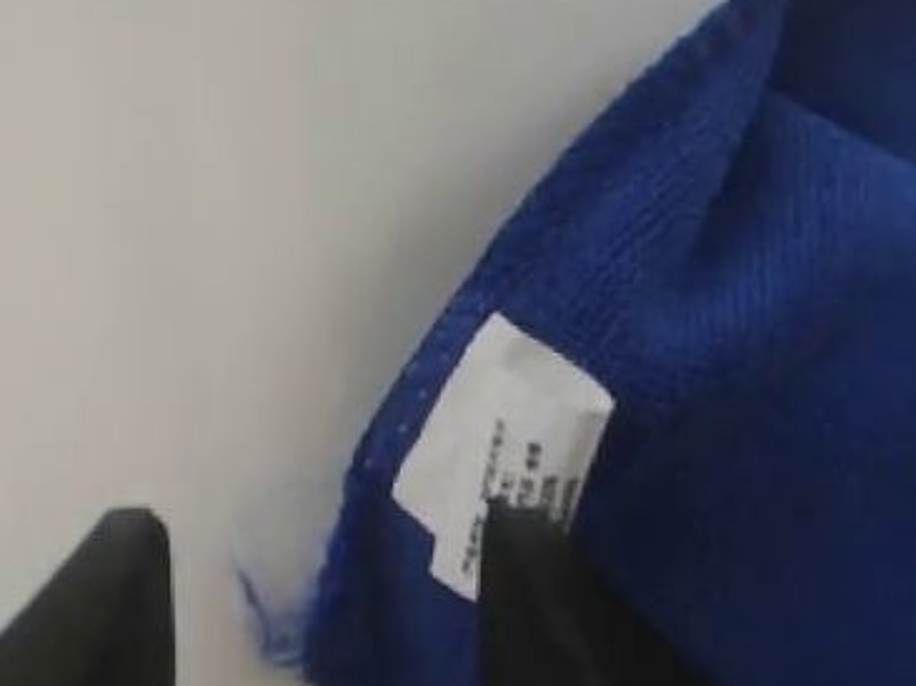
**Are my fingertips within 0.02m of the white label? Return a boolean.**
False

